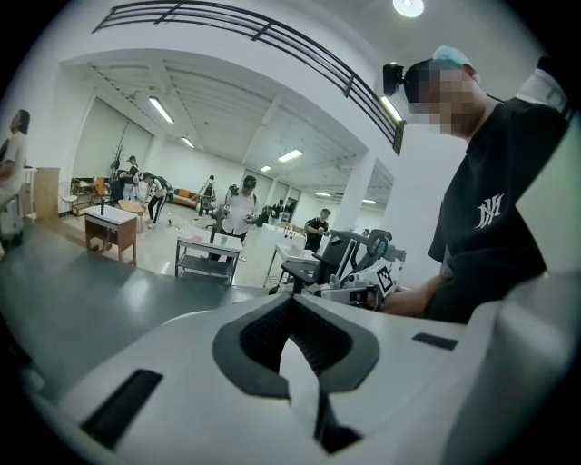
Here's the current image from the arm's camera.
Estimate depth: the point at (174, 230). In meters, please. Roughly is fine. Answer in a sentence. Measured from the camera, the point at (174, 230) is 2.8 meters away.
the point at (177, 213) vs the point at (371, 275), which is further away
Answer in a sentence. Depth comparison of the point at (177, 213) and the point at (371, 275): the farther is the point at (177, 213).
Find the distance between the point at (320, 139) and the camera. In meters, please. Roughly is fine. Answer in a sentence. From where the picture was taken, the point at (320, 139) is about 2.4 meters away.
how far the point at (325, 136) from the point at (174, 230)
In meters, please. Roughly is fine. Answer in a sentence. The vector from the point at (325, 136) to the point at (174, 230) has a length of 3.9 meters.
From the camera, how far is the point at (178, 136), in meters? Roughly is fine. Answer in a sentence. The estimated depth of the point at (178, 136) from the camera is 3.7 meters.
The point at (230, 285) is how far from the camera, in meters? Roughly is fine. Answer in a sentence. The distance from the camera to the point at (230, 285) is 1.5 meters.
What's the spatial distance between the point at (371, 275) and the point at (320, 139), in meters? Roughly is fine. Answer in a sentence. The point at (320, 139) lies at a distance from the point at (371, 275) of about 2.9 meters.
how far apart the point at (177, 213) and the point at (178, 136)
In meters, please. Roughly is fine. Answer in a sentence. The vector from the point at (177, 213) to the point at (178, 136) has a length of 3.0 meters.
